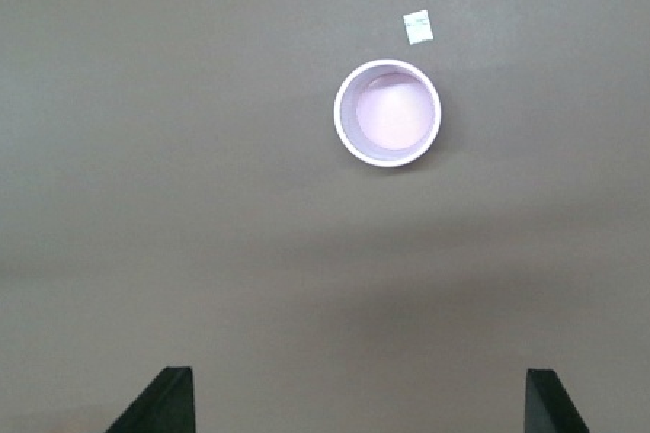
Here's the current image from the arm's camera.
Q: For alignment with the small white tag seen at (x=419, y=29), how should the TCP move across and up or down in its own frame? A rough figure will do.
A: It's 1 in right and 6 in up in the gripper's frame.
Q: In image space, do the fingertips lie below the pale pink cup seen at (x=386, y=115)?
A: Yes.
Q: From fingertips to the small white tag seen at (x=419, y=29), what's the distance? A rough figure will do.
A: 17 in in a straight line.
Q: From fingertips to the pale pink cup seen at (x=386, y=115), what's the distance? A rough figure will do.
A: 16 in in a straight line.
